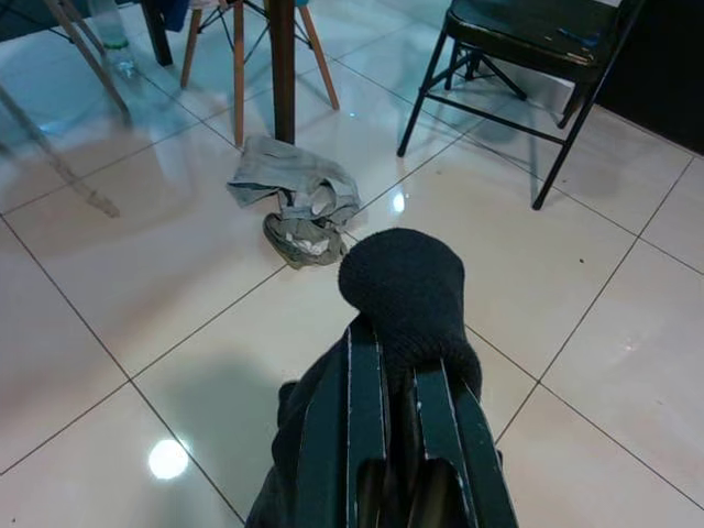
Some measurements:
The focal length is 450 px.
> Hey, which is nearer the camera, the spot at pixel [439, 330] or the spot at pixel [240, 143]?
the spot at pixel [439, 330]
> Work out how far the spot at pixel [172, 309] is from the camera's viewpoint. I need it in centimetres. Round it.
94 cm
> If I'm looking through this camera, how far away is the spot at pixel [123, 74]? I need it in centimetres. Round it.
143 cm
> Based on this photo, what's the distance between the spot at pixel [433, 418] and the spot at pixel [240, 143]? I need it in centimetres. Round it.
130 cm
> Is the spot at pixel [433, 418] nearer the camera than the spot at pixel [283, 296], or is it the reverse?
the spot at pixel [433, 418]
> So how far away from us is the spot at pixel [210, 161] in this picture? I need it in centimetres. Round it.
123 cm
